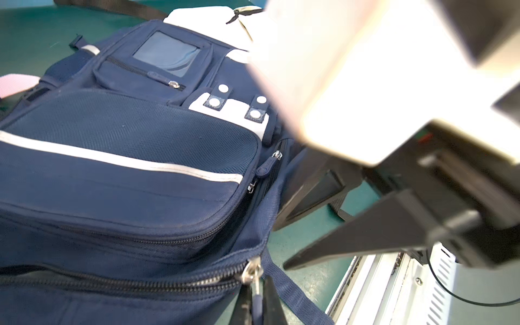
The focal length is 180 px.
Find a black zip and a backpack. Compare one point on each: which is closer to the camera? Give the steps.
Black zip: pixel (111, 59), depth ≈ 24.4 cm
Backpack: pixel (149, 155), depth ≈ 15.5 cm
Depths: 15.5 < 24.4
Closer to the camera: backpack
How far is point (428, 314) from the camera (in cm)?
24.1
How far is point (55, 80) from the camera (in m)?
0.218
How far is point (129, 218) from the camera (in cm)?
12.1
